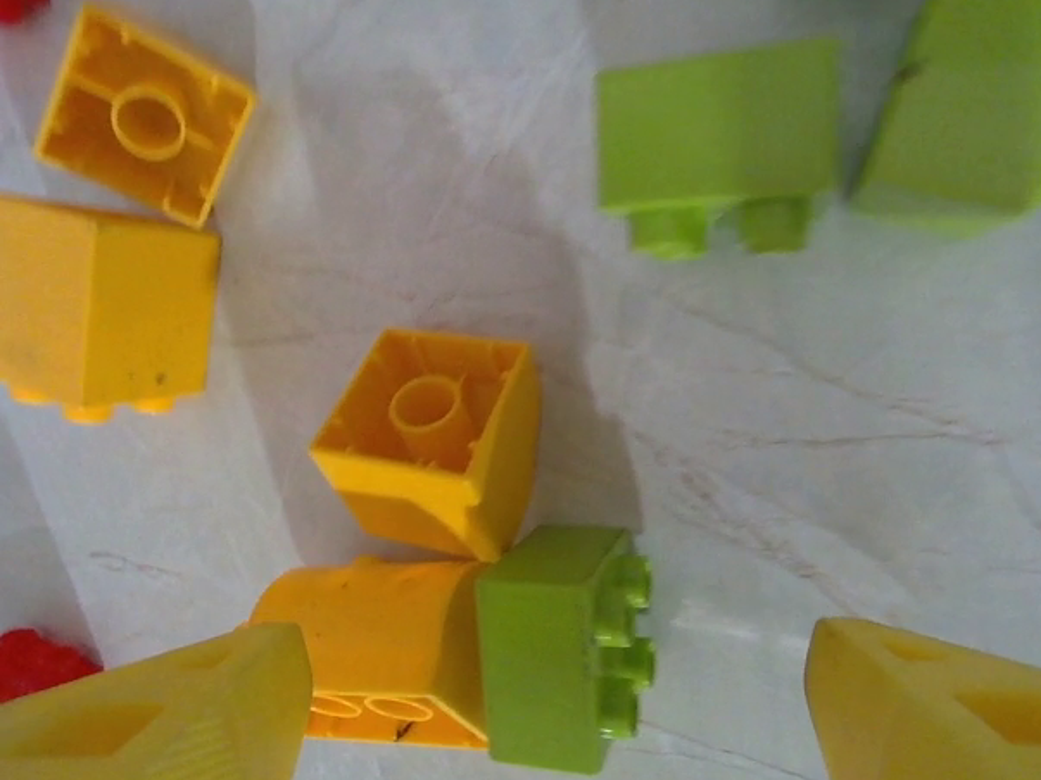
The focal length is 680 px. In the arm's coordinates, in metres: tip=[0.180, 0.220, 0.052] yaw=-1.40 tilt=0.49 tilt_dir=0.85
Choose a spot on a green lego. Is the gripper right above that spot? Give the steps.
Green lego: pixel (553, 649)
Spot straight below the gripper: (579, 622)
Error right in the image ≈ -0.004 m
Error up in the image ≈ -0.005 m
Image right, in the arm's axes = (cos(yaw), sin(yaw)) = (cos(-1.40), sin(-1.40)) = (0.170, -0.985)
Image up, in the arm's axes = (-sin(yaw), cos(yaw)) = (0.985, 0.170)
Move = error right · image right + error up · image up = -0.004 · (0.170, -0.985) + (-0.005) · (0.985, 0.170) = (-0.006, 0.003) m
Target = tip + move = (0.180, 0.220) + (-0.006, 0.003) = (0.174, 0.223) m
Distance to move = √((-0.006)² + 0.003²) = 0.007 m
Lined up (within 0.02 m)? 0.007 < 0.02, so yes
